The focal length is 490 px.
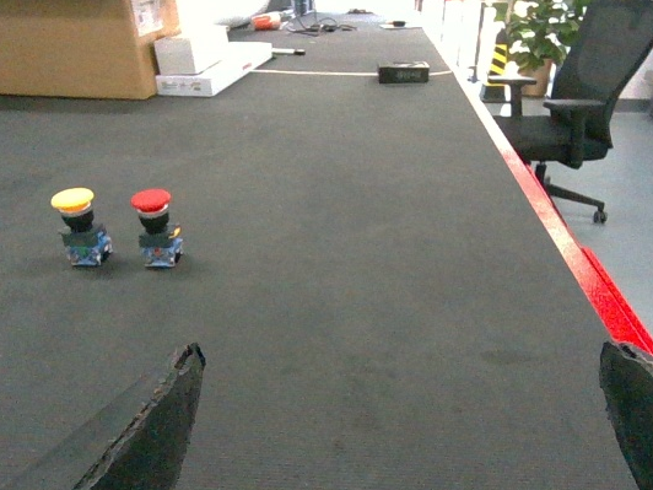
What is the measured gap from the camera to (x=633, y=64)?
6.166ft

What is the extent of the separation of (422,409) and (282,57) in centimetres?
150.8

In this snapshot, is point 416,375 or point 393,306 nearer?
point 416,375

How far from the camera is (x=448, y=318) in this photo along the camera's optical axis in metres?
0.45

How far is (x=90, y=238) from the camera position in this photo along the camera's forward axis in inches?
20.73

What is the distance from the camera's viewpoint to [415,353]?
0.41 meters

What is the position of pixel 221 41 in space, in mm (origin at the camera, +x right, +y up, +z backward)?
(-277, 541, -1334)

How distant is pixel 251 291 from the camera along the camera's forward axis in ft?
1.62

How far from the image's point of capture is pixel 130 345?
1.413 feet

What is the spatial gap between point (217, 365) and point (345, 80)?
1.08 meters

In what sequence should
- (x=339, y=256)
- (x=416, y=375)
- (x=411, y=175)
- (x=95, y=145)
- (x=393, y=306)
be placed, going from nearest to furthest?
1. (x=416, y=375)
2. (x=393, y=306)
3. (x=339, y=256)
4. (x=411, y=175)
5. (x=95, y=145)

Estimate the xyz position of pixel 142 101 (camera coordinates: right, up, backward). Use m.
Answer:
(-0.415, 0.326, -1.150)

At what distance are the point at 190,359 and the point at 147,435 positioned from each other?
0.71 inches

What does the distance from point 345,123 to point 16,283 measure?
2.187ft

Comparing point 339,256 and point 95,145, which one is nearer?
point 339,256

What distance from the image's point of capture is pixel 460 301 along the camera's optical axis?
18.73 inches

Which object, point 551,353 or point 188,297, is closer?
point 551,353

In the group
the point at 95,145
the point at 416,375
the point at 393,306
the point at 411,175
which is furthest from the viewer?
the point at 95,145

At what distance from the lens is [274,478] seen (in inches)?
12.49

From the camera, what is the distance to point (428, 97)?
1.18m

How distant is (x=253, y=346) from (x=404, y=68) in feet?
3.41

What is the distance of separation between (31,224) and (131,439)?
0.66 metres

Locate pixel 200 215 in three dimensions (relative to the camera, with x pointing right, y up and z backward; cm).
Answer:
(-16.2, 3.8, -65.0)
